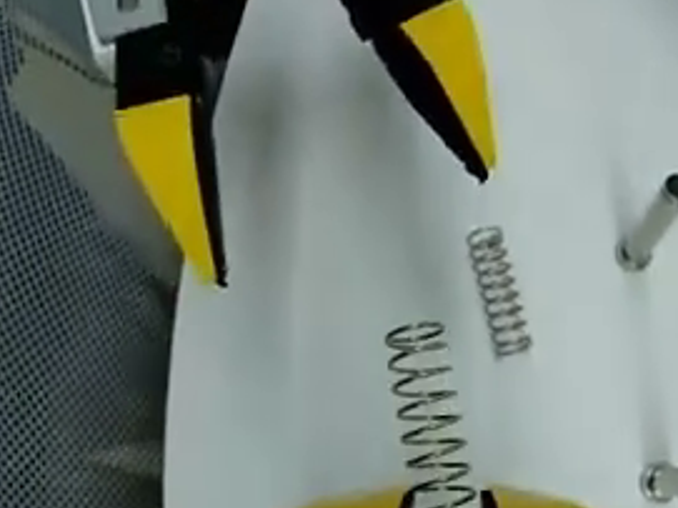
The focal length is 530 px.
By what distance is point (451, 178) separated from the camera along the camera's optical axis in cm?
23.9

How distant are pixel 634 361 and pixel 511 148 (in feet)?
0.376

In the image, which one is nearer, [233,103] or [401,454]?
[401,454]

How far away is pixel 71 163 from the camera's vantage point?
9.79 inches

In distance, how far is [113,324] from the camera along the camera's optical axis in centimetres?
26.9

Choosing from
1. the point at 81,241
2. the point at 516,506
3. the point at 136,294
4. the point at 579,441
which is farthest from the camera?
the point at 136,294

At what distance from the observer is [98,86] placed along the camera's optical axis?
0.264 meters

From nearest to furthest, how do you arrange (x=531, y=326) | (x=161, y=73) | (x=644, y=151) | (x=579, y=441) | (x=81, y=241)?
(x=161, y=73), (x=579, y=441), (x=531, y=326), (x=644, y=151), (x=81, y=241)

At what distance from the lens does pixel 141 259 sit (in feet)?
0.951

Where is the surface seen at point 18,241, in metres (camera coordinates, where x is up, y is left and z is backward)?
(0.006, 0.155, -0.222)

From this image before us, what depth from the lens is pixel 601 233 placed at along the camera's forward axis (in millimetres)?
213

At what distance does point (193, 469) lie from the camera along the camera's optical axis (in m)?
0.208

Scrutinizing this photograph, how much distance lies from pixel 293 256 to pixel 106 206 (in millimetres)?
116

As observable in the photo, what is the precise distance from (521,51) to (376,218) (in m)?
0.130

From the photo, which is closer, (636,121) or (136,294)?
(636,121)

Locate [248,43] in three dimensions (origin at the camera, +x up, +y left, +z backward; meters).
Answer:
(0.128, 0.059, -0.307)

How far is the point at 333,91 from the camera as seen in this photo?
276 mm

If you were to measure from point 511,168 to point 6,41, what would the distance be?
0.252m

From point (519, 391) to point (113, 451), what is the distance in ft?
0.677

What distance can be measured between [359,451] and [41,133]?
8.28 inches

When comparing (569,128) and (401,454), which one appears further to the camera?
(569,128)

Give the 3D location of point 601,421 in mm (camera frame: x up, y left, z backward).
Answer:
(-66, -101, -182)

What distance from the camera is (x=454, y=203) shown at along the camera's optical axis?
9.20 inches
